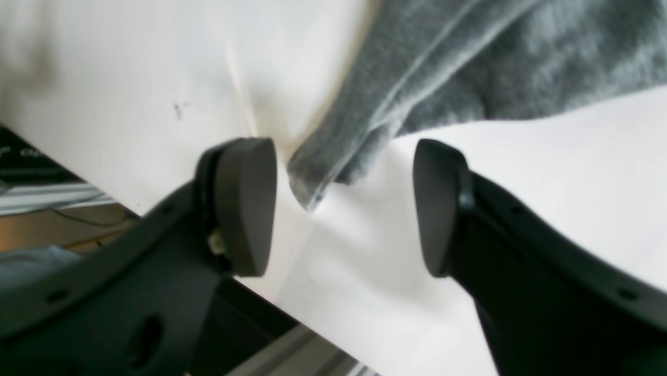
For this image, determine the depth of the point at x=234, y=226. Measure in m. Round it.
Roughly 0.08 m
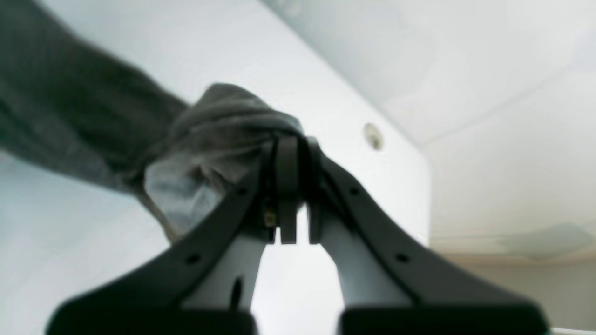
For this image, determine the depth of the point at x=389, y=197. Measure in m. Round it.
Roughly 0.52 m
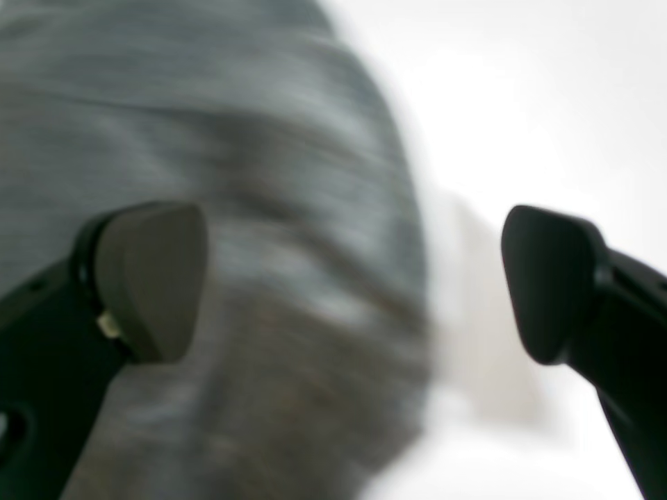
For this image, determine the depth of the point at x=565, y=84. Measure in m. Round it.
Roughly 0.16 m
